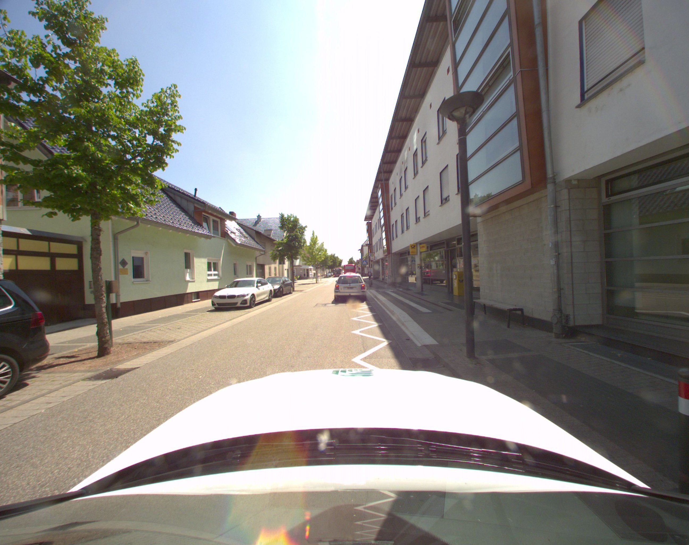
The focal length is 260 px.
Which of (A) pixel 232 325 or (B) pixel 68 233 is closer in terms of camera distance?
(A) pixel 232 325

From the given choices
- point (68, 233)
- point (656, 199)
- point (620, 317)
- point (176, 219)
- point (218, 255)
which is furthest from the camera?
point (218, 255)

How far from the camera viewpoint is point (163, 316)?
10629 mm

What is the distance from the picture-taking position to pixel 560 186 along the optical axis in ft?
16.6

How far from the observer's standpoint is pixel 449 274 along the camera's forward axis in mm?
14827

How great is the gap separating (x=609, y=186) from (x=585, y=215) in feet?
2.27

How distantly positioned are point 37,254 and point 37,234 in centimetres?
68

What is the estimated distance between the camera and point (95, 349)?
6037 millimetres

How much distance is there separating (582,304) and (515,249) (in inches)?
74.3

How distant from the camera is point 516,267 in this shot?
6.50m

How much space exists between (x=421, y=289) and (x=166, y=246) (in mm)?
14541

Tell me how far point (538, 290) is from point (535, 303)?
0.31 m

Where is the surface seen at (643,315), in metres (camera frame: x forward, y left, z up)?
(4.63, -5.29, -0.79)

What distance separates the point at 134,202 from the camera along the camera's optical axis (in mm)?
6838

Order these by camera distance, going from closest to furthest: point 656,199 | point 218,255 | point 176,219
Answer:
point 656,199, point 176,219, point 218,255

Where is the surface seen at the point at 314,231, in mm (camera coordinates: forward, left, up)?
(41721, 5582, 6268)

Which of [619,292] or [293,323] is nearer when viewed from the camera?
[619,292]

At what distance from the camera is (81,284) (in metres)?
10.0

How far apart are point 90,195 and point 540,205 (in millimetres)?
9524

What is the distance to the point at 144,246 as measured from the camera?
11.9 m

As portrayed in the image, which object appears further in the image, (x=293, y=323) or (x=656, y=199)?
(x=293, y=323)

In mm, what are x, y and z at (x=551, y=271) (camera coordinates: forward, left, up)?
(5105, -4009, -6)

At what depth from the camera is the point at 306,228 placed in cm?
2388
